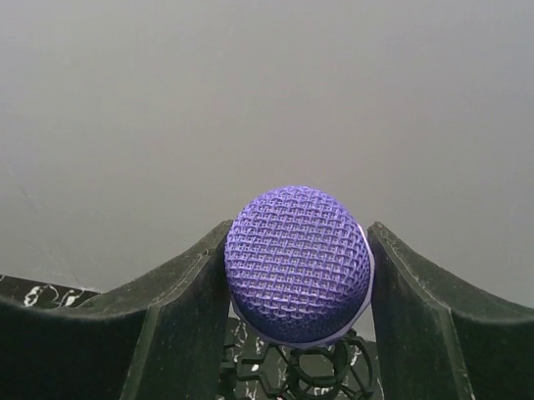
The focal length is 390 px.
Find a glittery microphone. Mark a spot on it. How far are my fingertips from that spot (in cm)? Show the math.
Where the fingertips would meet: pixel (302, 231), depth ≈ 14.9 cm
Glittery microphone: pixel (300, 265), depth ≈ 11.5 cm
Forward = object depth − fingertip depth = 11.5 − 14.9 = -3.4 cm
Right of the fingertips ≈ 0.0 cm
Down from the fingertips ≈ 0.6 cm
Distance = √(forward² + right² + down²) = √((-3.4)² + 0.0² + 0.6²) = 3.5 cm
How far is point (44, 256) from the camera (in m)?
0.681
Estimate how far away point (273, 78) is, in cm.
37.6
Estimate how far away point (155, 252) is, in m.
0.606
